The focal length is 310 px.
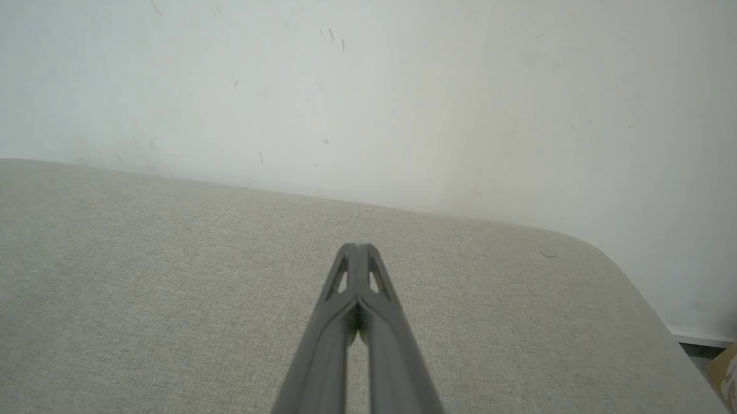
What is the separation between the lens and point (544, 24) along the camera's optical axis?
1.351 feet

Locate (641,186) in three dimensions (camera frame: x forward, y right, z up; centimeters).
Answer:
(50.8, 44.3, 3.3)

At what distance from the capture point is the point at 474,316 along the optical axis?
0.945 feet

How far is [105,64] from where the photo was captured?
1.710 feet

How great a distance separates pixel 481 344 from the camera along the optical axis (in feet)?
0.864

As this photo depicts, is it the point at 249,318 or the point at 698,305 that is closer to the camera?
the point at 249,318

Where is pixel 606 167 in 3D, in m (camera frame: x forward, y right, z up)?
(0.500, 0.377, 0.063)

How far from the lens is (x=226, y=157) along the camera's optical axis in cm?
59.0

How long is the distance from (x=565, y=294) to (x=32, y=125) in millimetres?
1001

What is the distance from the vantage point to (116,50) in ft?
1.661

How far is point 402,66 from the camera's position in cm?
46.3

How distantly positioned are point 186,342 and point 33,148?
2.541 ft

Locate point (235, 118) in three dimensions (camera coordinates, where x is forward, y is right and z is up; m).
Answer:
(0.543, -0.234, 0.155)

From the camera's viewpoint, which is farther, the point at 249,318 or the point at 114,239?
the point at 114,239

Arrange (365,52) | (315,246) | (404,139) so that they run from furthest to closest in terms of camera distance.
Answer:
(404,139) > (365,52) > (315,246)

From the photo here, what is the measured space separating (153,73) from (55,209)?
28.5cm

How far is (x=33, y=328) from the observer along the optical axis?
0.724 ft

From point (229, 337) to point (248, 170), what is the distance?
420 mm

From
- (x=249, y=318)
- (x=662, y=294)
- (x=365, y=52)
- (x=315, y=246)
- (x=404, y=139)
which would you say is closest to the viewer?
(x=249, y=318)

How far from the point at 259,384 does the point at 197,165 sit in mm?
521

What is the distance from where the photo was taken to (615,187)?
515 mm

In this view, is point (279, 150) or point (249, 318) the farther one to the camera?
point (279, 150)

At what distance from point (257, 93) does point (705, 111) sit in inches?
26.39
